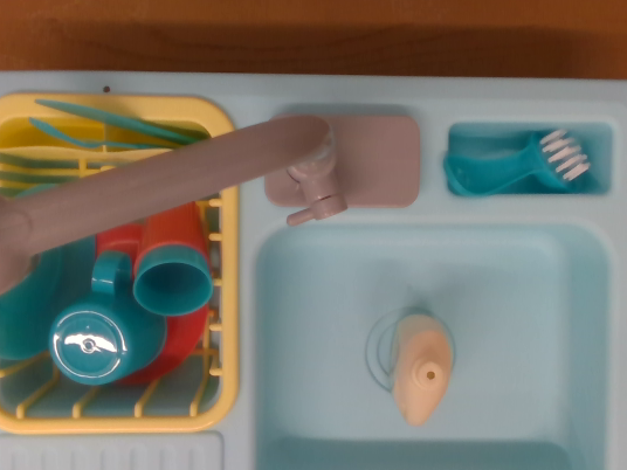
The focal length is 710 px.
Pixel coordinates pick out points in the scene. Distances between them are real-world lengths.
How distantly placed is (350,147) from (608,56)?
23.6 centimetres

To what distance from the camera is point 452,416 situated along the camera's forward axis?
1.527 ft

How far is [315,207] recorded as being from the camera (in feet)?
1.147

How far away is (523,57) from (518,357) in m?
0.206

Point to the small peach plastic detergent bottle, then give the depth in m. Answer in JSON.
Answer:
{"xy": [424, 368], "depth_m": 0.366}

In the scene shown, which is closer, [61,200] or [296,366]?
[61,200]

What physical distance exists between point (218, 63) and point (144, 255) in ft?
0.590

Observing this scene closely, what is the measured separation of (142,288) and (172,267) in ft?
0.076

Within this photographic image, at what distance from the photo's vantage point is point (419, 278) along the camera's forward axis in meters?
0.461

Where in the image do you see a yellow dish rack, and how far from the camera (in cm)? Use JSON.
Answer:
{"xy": [220, 312], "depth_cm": 39.7}

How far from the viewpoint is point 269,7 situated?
1.634 feet

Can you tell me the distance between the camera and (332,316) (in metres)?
0.460

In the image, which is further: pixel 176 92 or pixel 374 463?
pixel 374 463

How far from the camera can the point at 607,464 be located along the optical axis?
40.8 centimetres

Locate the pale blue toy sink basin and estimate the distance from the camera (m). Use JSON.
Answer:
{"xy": [546, 312], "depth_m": 0.463}

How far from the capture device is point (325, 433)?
46.3 cm

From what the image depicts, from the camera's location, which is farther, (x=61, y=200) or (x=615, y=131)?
(x=615, y=131)

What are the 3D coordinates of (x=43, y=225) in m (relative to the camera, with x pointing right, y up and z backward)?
(-0.078, 0.003, -0.209)

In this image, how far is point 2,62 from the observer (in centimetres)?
50.3

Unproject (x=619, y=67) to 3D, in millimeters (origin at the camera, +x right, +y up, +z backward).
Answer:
(213, 117, -502)
